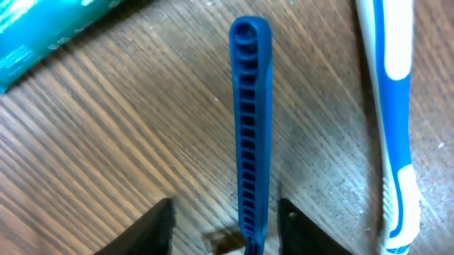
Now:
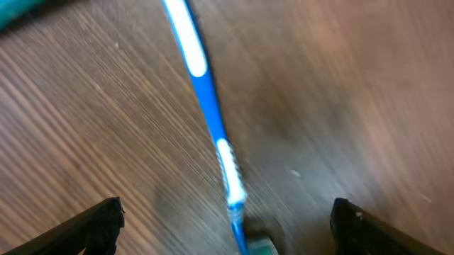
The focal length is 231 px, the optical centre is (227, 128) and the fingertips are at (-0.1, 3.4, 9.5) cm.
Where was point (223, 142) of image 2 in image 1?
[407, 168]
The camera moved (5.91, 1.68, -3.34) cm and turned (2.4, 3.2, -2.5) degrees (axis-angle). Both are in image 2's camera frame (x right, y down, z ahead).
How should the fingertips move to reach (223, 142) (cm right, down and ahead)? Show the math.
Same point in image 1: (407, 168)
Lens distortion: small
Without the rotation = (407, 168) rotated by (-2.4, -3.2, 2.5) degrees = (387, 184)
Shift in x = 387 - 223 = 164 px
Pixels from centre = 387 - 227 = 160 px
Depth = (focal length * move right - pixels from centre * move ahead) / shift = (231 * 5.91 - 160 * (-3.34)) / 164 = (1365.21 - (-534.4)) / 164 = 1899.61 / 164 = 11.6 cm
Right of the camera = (x - centre x) * depth / focal length = (223 - 227) * 11.6 / 231 = -0.2 cm
Down from the camera = (y - centre y) * depth / focal length = (142 - 128) * 11.6 / 231 = 0.7 cm
Offset = (right, down, depth) - fingertips = (-0.2, 0.7, 11.6) - (-0.1, 3.4, 9.5) = (-0.1, -2.7, 2.1) cm
Would closing now pinch that exact spot? no
